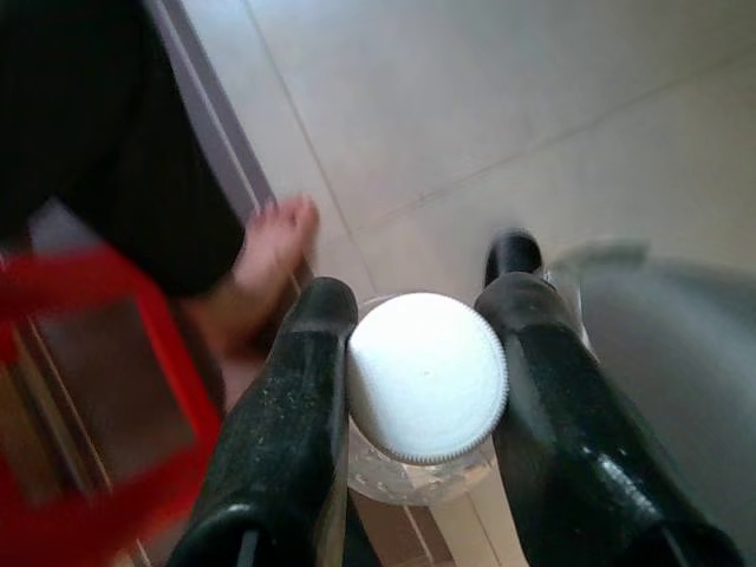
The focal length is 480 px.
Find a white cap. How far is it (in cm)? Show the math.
Location: (427, 371)
Endpoints: (427, 293), (427, 463)
Apparent span = 463 - 293 = 170 px
Real span: about 2.8 cm
Distance from the camera = focal length * real span / apparent span = 480 * 2.8 / 170 = 7.9 cm
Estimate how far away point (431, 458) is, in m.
0.073
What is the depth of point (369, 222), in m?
0.634
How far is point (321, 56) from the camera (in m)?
0.644
